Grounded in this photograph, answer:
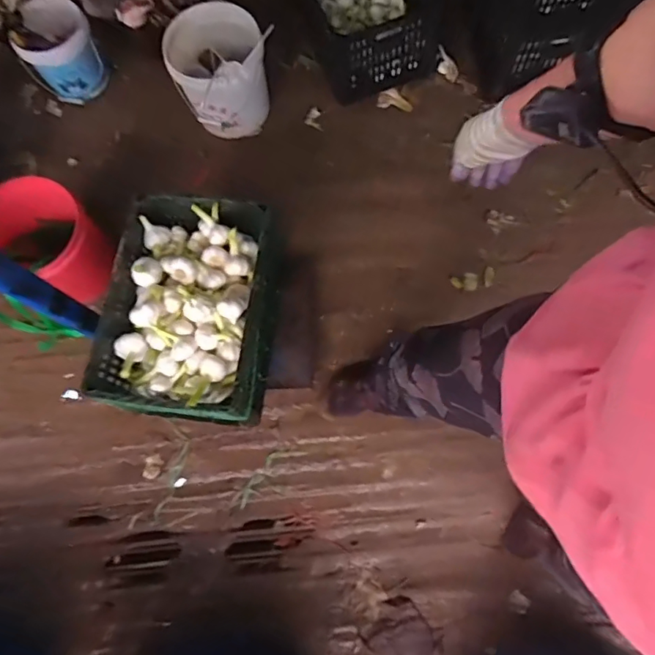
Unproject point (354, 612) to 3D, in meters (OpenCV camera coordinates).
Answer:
(0.058, 0.615, 1.091)

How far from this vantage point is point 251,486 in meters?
1.17

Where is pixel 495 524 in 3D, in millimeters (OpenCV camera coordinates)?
(366, 428, 1100)

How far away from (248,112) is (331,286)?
0.49m

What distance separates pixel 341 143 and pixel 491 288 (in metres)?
0.55

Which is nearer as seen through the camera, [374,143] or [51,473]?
[51,473]

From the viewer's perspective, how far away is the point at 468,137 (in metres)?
0.56

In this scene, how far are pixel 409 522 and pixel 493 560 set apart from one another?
19.0 centimetres

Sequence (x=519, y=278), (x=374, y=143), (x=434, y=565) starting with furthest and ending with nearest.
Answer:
(x=374, y=143) > (x=519, y=278) > (x=434, y=565)

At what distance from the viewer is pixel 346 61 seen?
1.41 meters

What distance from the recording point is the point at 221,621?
1.11 m

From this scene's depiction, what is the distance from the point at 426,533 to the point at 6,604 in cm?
93.8

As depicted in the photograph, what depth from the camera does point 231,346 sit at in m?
0.96

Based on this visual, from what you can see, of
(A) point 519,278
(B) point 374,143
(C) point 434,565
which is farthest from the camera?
(B) point 374,143

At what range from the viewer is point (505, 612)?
1.06 metres

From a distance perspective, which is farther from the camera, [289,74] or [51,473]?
[289,74]

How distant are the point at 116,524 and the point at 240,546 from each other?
0.950ft

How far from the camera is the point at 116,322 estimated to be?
1005 mm

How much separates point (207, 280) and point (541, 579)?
921mm

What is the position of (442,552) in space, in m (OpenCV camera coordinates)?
(0.251, 0.493, 1.106)

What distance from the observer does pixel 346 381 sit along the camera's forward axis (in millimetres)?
1138

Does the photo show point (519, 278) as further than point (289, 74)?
No

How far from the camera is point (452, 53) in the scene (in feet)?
4.79
